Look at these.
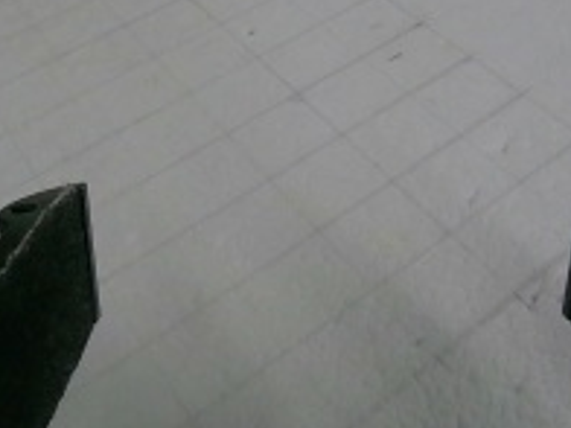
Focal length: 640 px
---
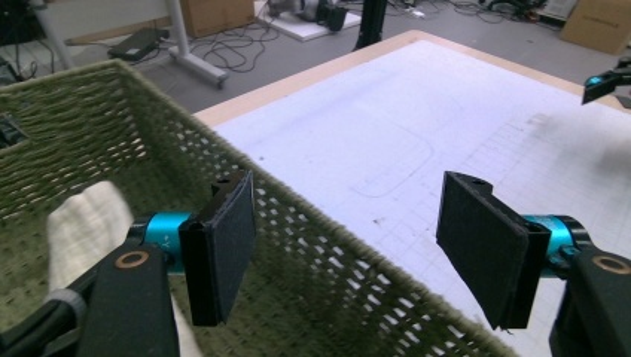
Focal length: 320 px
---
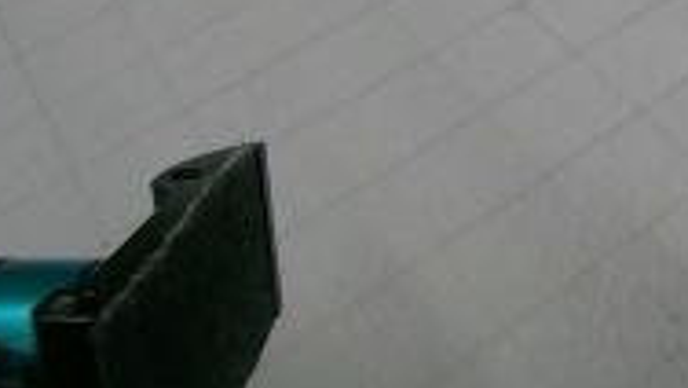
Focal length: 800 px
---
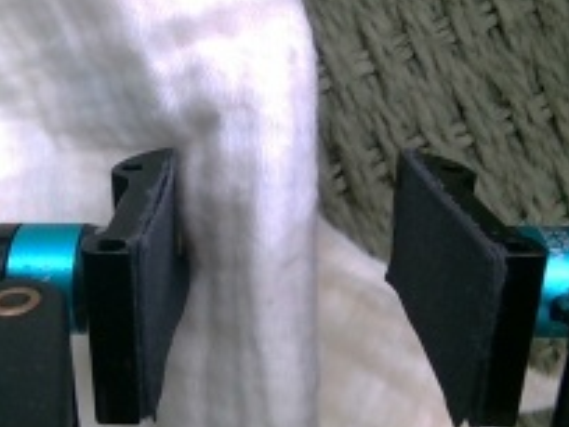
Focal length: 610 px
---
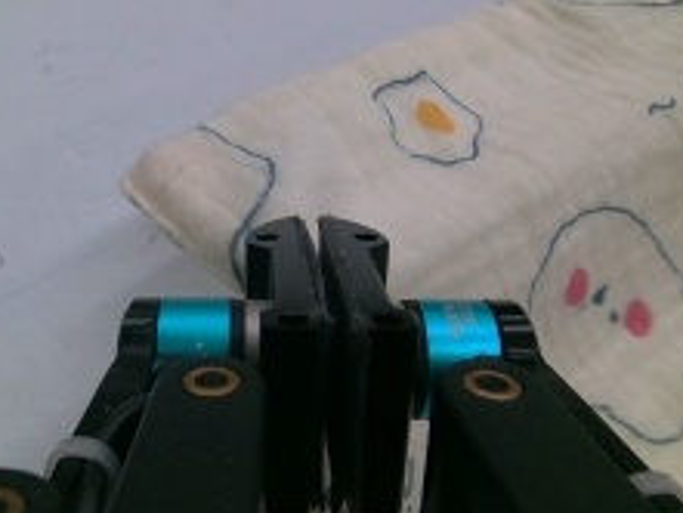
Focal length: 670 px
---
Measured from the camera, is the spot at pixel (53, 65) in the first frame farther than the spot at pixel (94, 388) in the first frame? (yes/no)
yes

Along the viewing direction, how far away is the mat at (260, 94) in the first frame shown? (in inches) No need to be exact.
about 7 inches

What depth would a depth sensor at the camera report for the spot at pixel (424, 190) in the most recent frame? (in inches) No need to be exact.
about 6 inches

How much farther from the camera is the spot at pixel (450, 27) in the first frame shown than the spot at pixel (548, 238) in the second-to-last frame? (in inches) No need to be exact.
4 inches

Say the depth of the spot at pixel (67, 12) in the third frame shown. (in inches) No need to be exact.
about 8 inches

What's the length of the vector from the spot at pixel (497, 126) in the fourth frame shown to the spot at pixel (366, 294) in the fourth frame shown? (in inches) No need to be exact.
about 2 inches

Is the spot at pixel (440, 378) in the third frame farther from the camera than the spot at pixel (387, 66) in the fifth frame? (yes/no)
no

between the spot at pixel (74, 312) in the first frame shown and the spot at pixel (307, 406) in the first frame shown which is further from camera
the spot at pixel (307, 406) in the first frame shown

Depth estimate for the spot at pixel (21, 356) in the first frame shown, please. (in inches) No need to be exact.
about 3 inches

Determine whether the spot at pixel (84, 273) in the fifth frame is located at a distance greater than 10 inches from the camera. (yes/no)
no

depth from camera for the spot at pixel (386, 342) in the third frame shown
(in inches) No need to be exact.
about 5 inches

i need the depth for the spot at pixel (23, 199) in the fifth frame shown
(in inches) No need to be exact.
about 7 inches

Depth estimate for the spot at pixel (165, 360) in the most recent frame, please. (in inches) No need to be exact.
about 3 inches

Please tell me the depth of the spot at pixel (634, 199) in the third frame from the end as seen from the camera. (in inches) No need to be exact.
about 5 inches

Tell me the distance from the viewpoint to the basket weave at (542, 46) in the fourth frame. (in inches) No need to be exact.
about 6 inches

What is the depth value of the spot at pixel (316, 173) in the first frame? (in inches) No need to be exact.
about 6 inches

